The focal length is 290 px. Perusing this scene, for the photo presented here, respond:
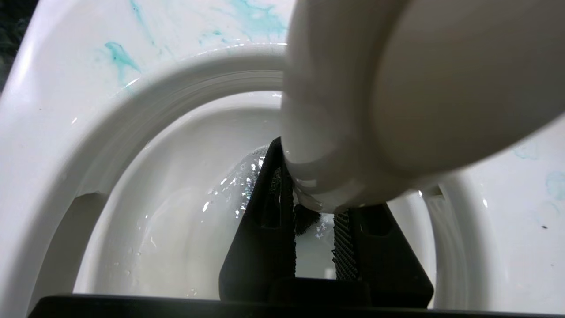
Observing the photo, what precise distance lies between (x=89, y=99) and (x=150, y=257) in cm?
16.5

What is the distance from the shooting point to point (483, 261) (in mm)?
175

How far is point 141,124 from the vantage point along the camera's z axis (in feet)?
0.67

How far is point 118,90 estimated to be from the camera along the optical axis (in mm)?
178

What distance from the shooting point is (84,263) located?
0.711 ft

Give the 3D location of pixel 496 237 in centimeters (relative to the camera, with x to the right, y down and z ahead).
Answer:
(12.9, 4.8, 17.0)

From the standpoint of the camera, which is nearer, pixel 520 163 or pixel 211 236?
pixel 520 163

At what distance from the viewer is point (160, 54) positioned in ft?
0.59

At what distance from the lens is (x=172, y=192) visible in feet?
0.90

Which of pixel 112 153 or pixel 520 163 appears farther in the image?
pixel 112 153

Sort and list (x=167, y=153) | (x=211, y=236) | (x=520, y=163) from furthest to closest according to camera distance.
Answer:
(x=211, y=236) > (x=167, y=153) > (x=520, y=163)

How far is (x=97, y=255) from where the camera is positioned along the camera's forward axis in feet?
0.74

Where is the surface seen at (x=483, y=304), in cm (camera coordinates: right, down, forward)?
(12.5, 9.1, 17.5)

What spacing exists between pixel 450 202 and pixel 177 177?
23.1 cm

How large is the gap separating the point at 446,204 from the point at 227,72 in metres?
0.19

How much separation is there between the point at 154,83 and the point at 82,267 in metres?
0.15

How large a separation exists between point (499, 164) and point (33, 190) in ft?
0.94

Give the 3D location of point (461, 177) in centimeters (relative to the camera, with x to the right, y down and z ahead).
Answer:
(11.2, 1.1, 17.7)

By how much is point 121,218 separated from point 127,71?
12.9 cm

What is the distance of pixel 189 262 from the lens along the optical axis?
0.981 ft

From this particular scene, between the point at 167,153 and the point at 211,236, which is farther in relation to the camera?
the point at 211,236

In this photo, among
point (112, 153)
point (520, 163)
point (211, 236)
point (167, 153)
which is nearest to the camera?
point (520, 163)

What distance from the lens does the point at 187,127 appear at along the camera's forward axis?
241 millimetres
